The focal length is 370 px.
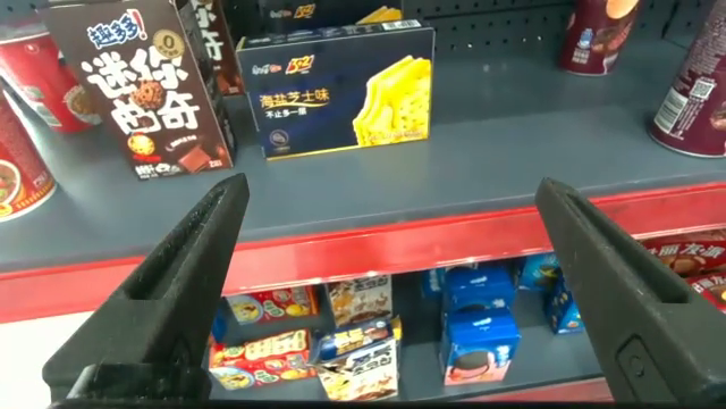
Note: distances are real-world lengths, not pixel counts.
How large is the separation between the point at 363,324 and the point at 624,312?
0.447 m

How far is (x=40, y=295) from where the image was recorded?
0.910 feet

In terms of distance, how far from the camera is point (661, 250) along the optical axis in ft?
2.048

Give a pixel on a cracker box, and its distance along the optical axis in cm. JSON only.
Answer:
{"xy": [340, 91], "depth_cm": 31.8}

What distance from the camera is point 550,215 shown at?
0.373 ft

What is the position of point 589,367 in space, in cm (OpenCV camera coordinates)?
(36.9, 25.6, 60.2)

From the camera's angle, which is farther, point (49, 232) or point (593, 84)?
point (593, 84)

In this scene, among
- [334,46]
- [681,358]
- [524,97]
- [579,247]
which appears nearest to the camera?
[681,358]

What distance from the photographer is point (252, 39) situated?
0.298m

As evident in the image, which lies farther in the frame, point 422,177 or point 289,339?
point 289,339

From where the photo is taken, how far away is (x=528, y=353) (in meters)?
0.616

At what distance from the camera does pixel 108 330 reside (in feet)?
0.224

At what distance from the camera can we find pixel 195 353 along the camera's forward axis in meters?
0.085

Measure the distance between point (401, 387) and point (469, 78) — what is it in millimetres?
458

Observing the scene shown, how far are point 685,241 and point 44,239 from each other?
84.5 centimetres

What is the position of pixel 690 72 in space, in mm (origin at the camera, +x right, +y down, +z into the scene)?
(266, -110, 301)

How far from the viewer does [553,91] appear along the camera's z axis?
42.4 cm

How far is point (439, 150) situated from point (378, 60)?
0.326 ft
